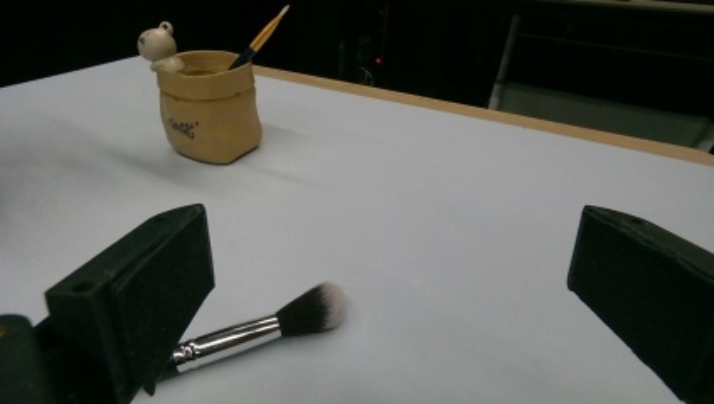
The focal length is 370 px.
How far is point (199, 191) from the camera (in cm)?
28.0
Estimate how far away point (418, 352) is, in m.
0.172
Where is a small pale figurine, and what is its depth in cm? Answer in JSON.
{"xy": [159, 44], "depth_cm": 27.4}
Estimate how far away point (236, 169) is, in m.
0.307
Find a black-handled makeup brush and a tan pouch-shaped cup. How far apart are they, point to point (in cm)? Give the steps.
Black-handled makeup brush: at (260, 329), depth ≈ 16.6 cm
Tan pouch-shaped cup: at (209, 105), depth ≈ 28.1 cm
Difference in the image plane ≈ 15.0 cm
Depth difference = 28.1 − 16.6 = 11.5 cm
Total distance = √(difference in the image plane² + depth difference²) = √(15.0² + 11.5²) = 18.9 cm
